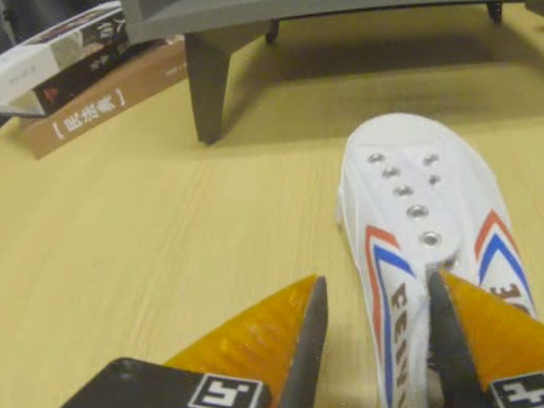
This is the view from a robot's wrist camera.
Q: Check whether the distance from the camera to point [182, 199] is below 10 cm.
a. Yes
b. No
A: b
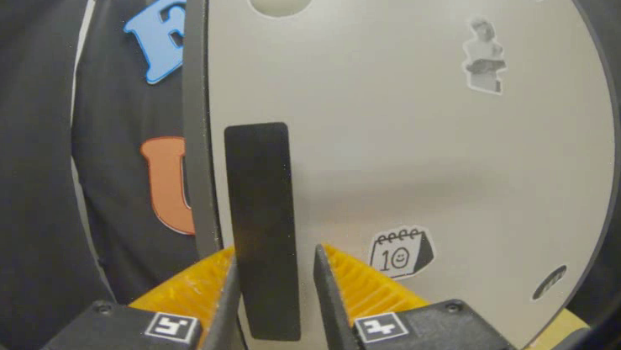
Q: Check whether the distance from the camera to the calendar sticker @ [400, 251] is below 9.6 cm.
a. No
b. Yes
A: a
